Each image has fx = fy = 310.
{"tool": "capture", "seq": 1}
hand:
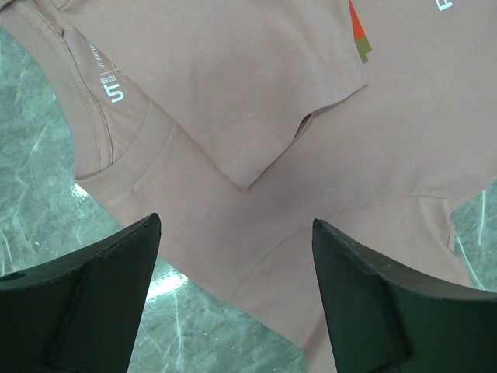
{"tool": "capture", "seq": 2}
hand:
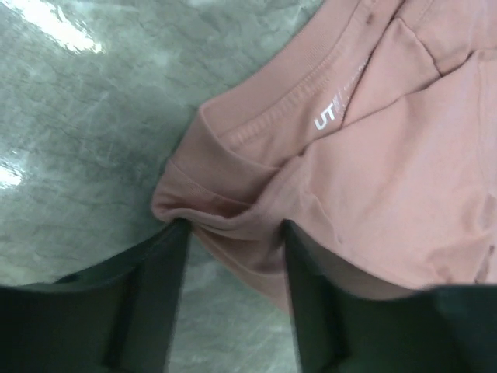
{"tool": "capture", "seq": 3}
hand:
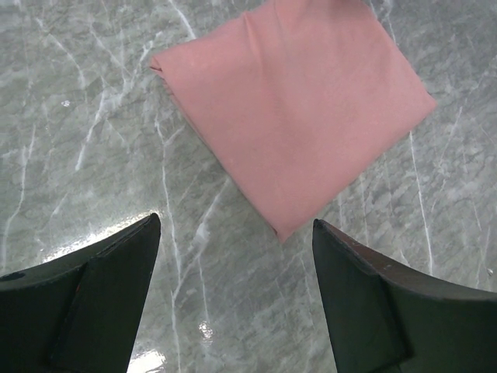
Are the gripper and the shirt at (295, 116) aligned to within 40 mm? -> no
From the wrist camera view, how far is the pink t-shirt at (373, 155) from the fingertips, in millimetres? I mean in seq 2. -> 101 mm
